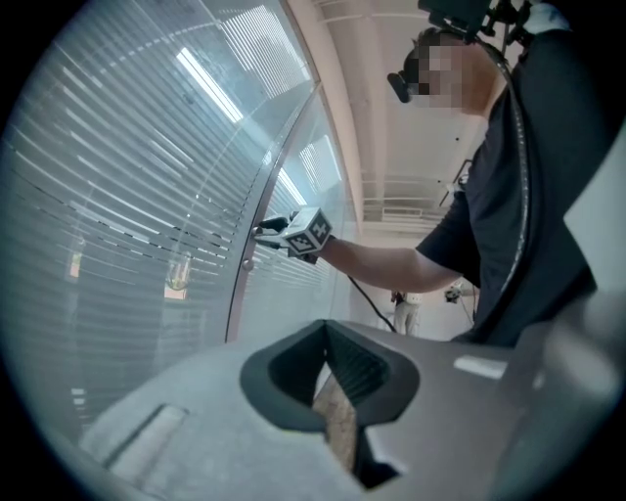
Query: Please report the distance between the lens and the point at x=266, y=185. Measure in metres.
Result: Looks like 0.46 metres.
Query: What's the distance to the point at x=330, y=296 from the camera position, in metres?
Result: Somewhere near 1.26 metres.
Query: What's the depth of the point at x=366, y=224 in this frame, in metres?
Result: It's roughly 3.41 metres from the lens.
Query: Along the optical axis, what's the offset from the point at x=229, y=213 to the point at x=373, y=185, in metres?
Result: The point at x=373, y=185 is 2.58 metres farther back.
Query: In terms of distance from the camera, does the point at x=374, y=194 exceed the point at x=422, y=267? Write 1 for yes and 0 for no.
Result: 1
